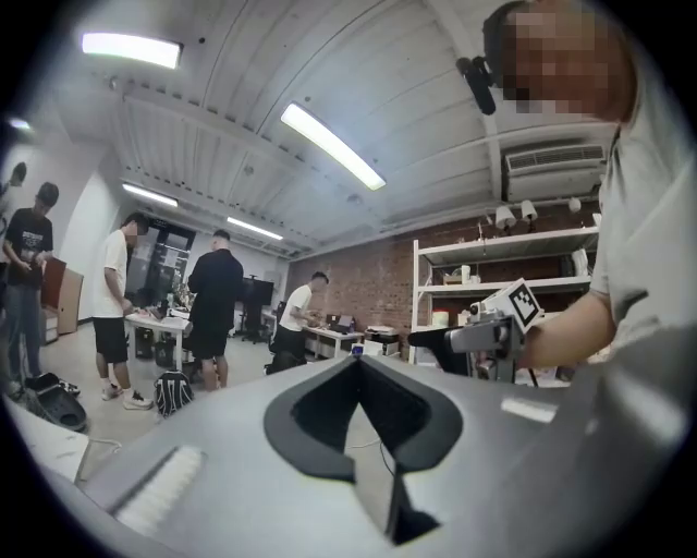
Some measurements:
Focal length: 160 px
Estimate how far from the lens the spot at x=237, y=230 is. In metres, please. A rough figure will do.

Roughly 3.6 m.

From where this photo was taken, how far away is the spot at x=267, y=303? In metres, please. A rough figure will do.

Roughly 4.6 m.

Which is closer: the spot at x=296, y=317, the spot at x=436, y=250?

The spot at x=436, y=250.

